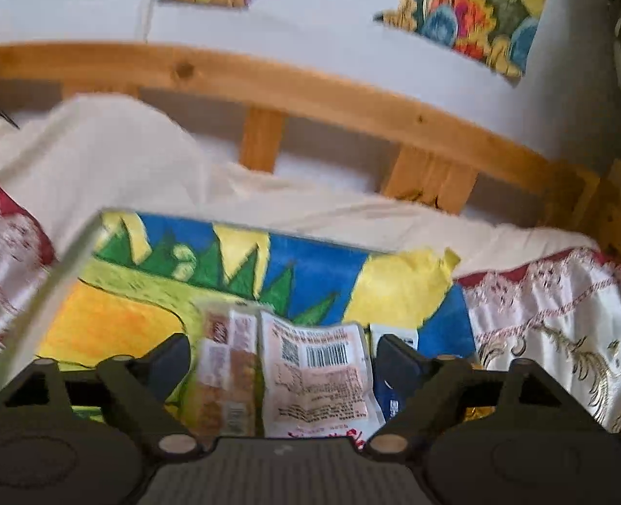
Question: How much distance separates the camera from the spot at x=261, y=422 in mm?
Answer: ~200 millimetres

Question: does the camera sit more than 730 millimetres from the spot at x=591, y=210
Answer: No

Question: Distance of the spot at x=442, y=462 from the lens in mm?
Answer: ~52 millimetres

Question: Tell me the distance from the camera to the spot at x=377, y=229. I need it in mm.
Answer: ~377 millimetres

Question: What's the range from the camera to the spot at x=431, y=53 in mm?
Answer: ~415 millimetres

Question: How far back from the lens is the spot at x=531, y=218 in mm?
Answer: ~485 millimetres

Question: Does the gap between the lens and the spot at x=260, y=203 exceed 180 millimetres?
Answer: Yes

